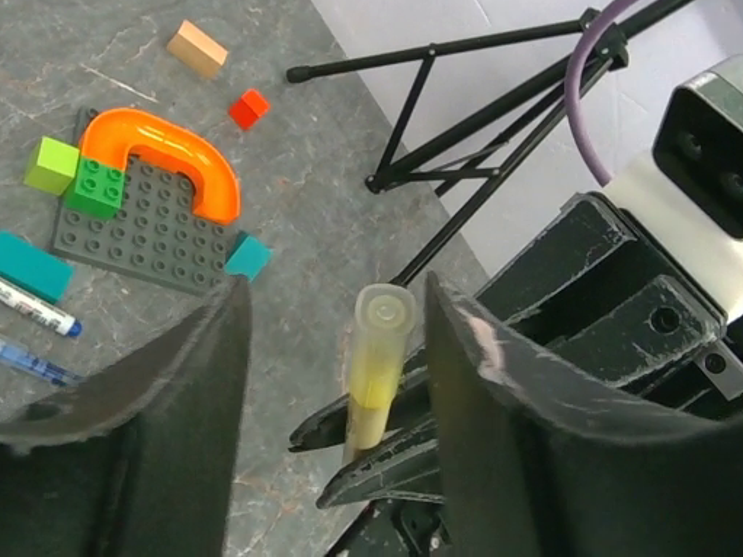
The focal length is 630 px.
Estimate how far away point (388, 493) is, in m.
0.190
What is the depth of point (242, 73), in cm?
64.0
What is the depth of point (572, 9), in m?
0.706
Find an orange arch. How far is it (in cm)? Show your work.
Location: (127, 131)
Endpoints: (93, 121), (239, 197)
Size in pixels = √((239 - 93)² + (197 - 121)²) = 165 px
Real size ≈ 12.2 cm
Distance = focal length × real size / size in pixels = 630 × 12.2 / 165 = 46.6 cm
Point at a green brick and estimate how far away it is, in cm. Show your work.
Location: (96, 189)
Endpoints: (73, 181), (121, 199)
Size in pixels = √((121 - 73)² + (199 - 181)²) = 51 px
Real size ≈ 3.2 cm
Distance = focal length × real size / size in pixels = 630 × 3.2 / 51 = 39.5 cm
